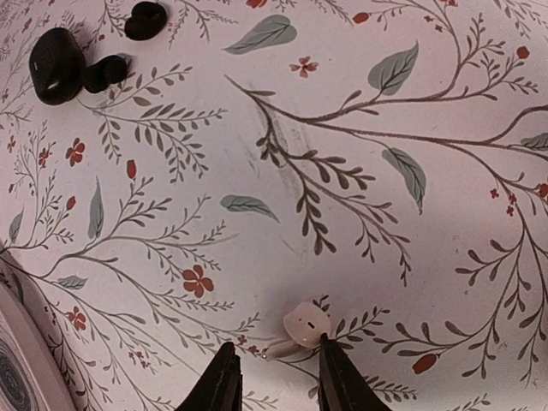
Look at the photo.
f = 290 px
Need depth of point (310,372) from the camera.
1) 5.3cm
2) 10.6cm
2
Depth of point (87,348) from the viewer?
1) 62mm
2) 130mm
2
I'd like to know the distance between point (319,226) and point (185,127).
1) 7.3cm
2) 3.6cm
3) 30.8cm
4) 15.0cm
1
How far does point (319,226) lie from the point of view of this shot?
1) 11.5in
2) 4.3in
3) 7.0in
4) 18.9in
2
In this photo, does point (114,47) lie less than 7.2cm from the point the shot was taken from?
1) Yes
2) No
2
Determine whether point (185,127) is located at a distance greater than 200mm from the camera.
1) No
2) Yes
1
